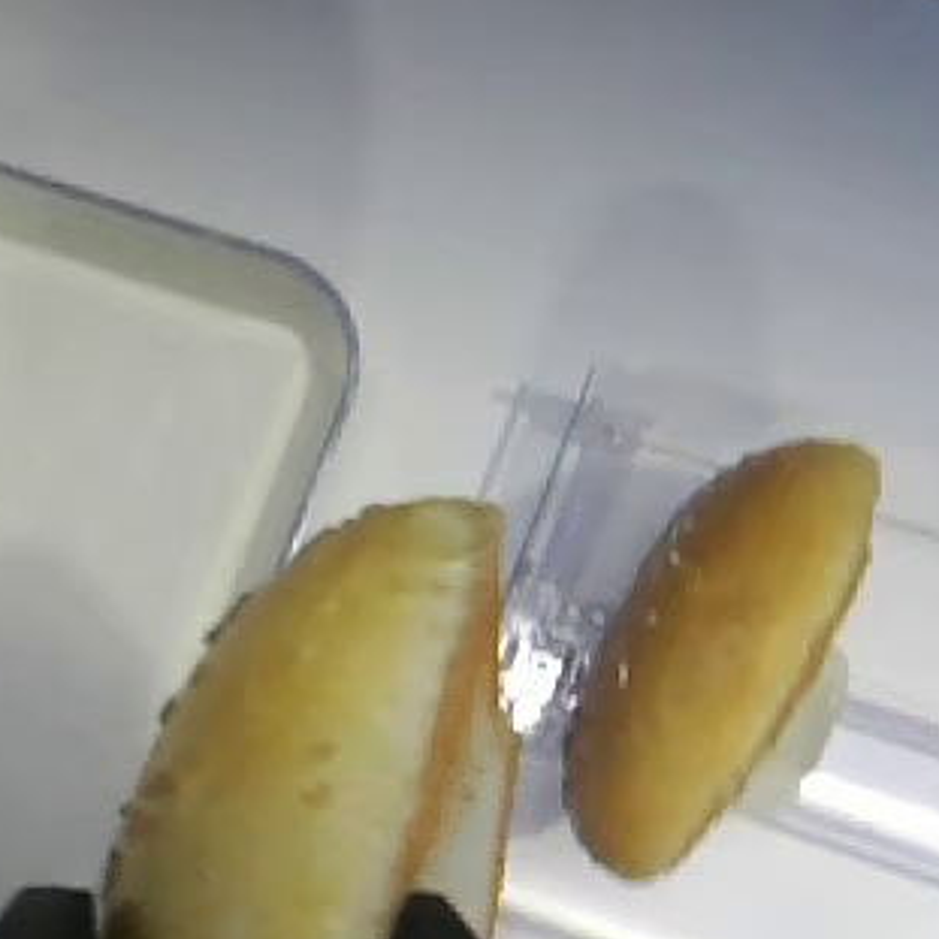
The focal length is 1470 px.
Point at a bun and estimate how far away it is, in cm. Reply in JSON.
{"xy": [717, 644], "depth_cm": 25.8}
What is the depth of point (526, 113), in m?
0.36
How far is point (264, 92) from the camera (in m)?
0.37
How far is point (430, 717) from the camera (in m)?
0.12
